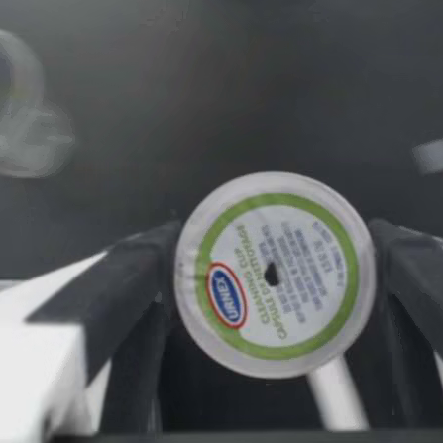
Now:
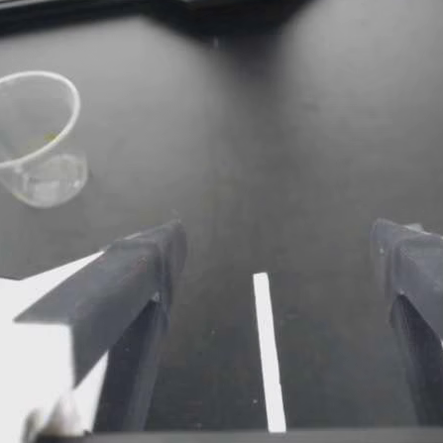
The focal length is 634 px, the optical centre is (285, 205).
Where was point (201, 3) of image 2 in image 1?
out of view
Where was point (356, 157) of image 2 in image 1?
[390, 66]
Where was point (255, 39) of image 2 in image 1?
out of view
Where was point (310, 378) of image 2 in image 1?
[377, 346]
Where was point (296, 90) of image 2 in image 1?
out of view
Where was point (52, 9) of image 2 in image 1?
out of view
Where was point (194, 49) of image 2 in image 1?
out of view
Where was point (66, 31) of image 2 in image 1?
out of view
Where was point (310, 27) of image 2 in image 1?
out of view
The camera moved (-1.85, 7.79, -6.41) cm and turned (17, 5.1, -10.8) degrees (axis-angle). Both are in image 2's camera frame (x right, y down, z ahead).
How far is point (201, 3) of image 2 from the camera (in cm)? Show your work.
In image 1: out of view, so can't triangulate
Depth ≈ 57.0 cm
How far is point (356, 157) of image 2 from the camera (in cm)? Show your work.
In image 1: (390, 66)
Lens distortion: small
With the camera's turn undone = (390, 66) rotated by (-17, -5.1, 10.8) degrees = (337, 272)
Parallax in y = 272 - 157 = 115 px
Pixels from centre = 272 - 205 = 67 px
Depth = (focal length * move down - pixels from centre * move ahead) / parallax = (634 * 7.79 - 67 * (-6.41)) / 115 = (4938.86 - (-429.47)) / 115 = 5368.33 / 115 = 46.7 cm
